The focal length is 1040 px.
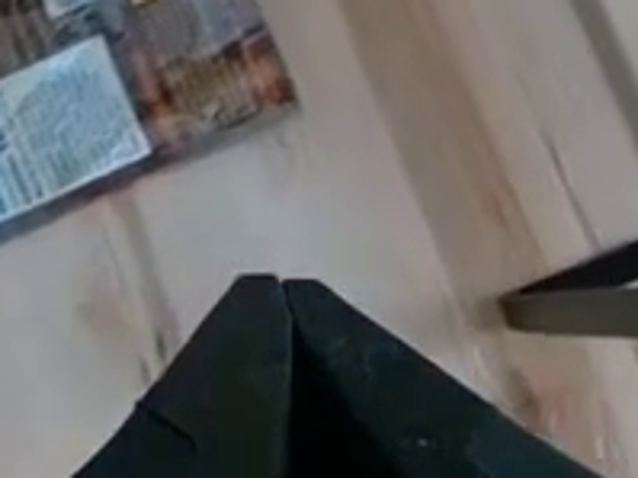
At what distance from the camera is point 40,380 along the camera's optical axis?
1.037 ft

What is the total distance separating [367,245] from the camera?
12.91 inches

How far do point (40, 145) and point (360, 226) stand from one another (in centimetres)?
10.3

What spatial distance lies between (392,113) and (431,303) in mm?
60

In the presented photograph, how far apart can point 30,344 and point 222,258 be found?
65mm

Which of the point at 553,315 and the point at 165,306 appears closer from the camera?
the point at 553,315

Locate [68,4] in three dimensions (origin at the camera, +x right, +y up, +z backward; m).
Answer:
(-0.077, 0.072, -0.308)

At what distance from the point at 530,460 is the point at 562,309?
211 mm

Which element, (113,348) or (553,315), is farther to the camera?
(113,348)

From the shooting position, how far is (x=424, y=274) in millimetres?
329

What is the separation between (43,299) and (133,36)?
0.283 feet

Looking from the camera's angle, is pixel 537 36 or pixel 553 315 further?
pixel 537 36

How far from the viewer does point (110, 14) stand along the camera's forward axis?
30.8 cm

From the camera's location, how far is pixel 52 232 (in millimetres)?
318

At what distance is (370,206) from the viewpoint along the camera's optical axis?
0.328 m

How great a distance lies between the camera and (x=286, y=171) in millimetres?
326

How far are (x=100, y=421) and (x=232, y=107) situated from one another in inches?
4.11

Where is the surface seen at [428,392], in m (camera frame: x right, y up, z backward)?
(0.008, -0.011, -0.079)

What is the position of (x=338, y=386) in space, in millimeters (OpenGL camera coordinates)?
(1, -11, -80)

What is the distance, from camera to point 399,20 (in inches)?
13.08

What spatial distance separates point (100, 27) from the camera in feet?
1.012
